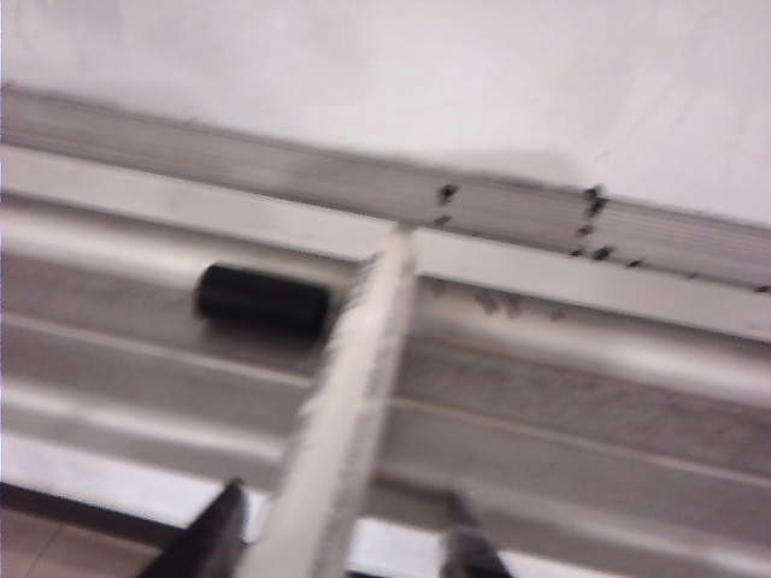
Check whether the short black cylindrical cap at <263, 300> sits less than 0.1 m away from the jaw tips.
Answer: yep
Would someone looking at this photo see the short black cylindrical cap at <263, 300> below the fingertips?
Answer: nope
